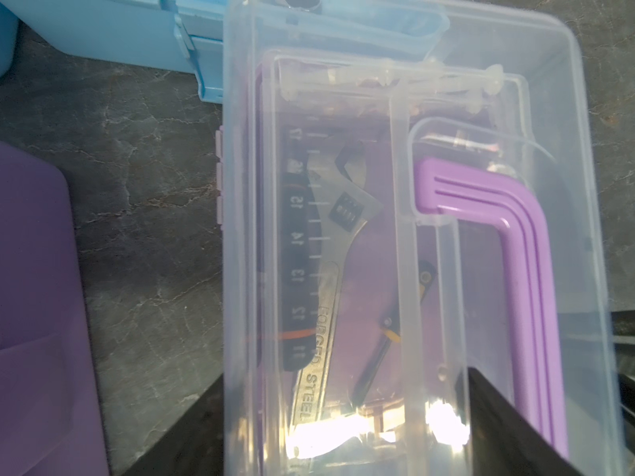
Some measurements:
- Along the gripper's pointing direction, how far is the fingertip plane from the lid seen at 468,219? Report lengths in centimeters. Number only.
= 2.0
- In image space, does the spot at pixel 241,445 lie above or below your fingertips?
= Below
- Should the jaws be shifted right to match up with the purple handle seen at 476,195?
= Yep
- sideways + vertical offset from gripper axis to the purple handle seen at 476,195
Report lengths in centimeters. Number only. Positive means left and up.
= -4.3, 6.0
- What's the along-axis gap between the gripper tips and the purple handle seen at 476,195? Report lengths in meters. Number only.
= 0.019
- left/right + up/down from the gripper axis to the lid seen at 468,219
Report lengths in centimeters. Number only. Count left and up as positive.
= -4.3, 5.2
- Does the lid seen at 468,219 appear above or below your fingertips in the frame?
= Above
